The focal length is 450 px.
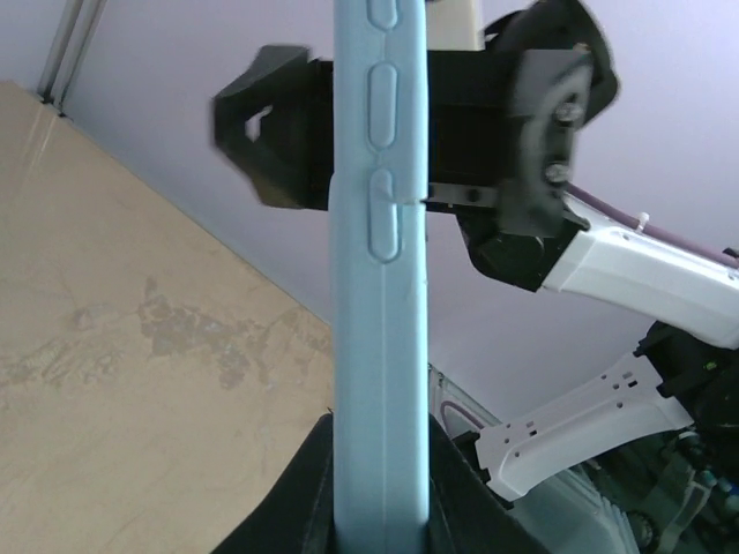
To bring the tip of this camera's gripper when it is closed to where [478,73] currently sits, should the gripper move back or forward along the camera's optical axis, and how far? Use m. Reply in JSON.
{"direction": "forward", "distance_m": 0.079}

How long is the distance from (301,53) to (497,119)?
0.274 feet

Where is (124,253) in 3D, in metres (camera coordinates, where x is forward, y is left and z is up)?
(0.555, 0.306, 0.031)

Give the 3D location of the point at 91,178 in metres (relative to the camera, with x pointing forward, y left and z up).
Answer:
(0.608, 0.380, 0.136)

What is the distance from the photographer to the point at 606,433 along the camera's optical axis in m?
0.414

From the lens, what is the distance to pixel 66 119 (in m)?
0.702

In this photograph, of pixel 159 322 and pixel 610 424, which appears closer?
pixel 610 424

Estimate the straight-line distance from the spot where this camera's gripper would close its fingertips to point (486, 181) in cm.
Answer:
13.6

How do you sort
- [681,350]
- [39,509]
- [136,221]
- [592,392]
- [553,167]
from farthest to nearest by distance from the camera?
[136,221] > [592,392] > [681,350] > [39,509] > [553,167]

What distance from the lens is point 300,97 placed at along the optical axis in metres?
0.189

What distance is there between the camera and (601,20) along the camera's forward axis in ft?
1.795

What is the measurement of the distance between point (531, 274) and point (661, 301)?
0.371 feet

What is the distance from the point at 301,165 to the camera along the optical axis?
196mm

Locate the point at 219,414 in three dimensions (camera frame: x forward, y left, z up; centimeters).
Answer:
(48.9, 16.4, -14.8)

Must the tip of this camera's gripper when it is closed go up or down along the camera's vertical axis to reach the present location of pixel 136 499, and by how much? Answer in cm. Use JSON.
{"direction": "down", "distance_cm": 15.5}

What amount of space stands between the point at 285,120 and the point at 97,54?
26.65 inches

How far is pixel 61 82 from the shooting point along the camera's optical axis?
0.686 m

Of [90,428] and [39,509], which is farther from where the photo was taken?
[90,428]

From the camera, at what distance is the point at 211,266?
64.4cm

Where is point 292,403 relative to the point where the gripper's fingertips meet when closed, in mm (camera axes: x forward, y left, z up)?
(472, 100, -124)

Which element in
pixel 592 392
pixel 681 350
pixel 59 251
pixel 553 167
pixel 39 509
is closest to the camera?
pixel 553 167

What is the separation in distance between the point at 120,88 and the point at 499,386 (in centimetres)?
81.0

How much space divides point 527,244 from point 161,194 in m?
0.661

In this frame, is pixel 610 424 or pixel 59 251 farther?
pixel 59 251

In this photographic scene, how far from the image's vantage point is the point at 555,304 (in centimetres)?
74.4

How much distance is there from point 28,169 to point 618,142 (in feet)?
2.493

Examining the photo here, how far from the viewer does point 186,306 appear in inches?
22.18
